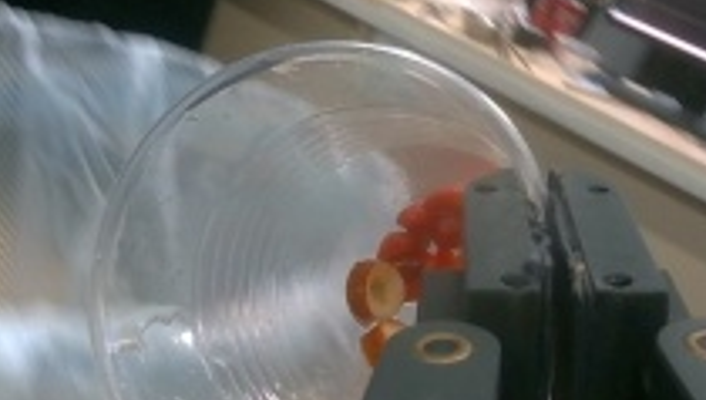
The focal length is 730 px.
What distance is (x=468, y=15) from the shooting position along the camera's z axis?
65.38 inches

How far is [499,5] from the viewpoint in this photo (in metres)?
1.802

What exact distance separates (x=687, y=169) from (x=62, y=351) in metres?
1.347

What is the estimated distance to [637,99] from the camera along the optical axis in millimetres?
1560

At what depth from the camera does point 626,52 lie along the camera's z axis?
67.51 inches

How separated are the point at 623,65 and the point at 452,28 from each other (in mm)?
502

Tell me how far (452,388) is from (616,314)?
0.069 feet

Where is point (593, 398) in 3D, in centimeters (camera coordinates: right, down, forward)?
(2.6, 2.1, 7.6)

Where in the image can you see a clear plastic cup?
(294,243)

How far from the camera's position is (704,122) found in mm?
1597

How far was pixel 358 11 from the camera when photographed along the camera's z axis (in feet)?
4.796

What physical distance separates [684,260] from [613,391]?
1442 millimetres

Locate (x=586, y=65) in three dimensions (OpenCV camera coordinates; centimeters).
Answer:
(56.4, -32.4, 169.1)

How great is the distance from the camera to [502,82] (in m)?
1.447

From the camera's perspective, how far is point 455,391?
64 mm
